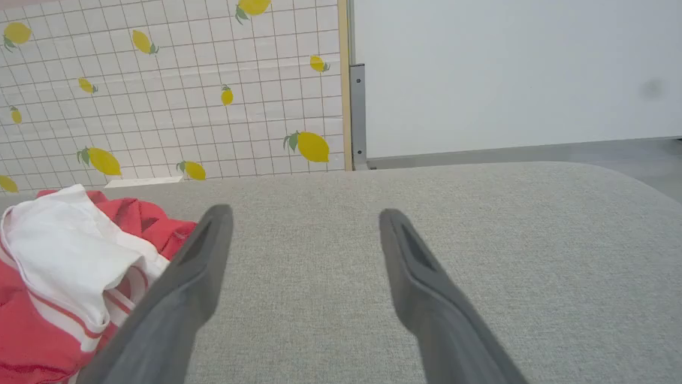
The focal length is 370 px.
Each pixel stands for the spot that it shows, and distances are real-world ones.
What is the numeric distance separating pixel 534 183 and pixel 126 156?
3.128ft

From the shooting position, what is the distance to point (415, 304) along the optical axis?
0.09 meters

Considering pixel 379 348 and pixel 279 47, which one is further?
pixel 279 47

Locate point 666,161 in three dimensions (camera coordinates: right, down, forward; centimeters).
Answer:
(107.3, -10.1, 133.2)

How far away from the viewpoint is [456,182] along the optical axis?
0.43m

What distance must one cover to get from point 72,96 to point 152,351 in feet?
3.50

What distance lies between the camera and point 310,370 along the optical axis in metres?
0.23

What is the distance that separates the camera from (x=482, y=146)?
3.920 ft

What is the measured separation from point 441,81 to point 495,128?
22.8 centimetres

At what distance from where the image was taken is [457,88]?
1.10 metres

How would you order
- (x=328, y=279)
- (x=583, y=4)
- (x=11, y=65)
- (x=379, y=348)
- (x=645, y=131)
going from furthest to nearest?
(x=645, y=131)
(x=583, y=4)
(x=11, y=65)
(x=328, y=279)
(x=379, y=348)

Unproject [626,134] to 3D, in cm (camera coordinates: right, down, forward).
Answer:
(85.7, -17.5, 120.6)

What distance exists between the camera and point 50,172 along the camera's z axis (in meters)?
0.96

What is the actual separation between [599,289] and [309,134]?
74.1 centimetres

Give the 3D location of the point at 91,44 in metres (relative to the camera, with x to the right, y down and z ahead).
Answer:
(-0.595, -0.354, 0.806)

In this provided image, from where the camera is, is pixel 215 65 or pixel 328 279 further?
pixel 215 65

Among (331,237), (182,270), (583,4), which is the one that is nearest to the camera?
(182,270)

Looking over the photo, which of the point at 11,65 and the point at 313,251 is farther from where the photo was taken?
the point at 11,65

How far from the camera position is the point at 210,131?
932 mm

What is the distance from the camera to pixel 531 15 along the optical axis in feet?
3.35

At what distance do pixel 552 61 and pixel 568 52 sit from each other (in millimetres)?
46

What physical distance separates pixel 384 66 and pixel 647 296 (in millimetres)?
882

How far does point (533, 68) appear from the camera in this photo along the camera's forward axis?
1089 mm
